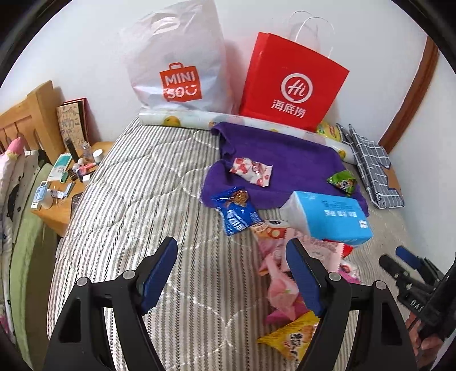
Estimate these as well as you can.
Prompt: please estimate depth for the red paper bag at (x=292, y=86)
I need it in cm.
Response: 36.4 centimeters.

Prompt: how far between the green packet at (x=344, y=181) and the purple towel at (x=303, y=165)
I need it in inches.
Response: 4.3 inches.

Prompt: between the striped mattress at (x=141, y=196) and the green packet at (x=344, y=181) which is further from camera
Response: The green packet.

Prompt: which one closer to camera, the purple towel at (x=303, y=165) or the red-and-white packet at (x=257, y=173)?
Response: The red-and-white packet.

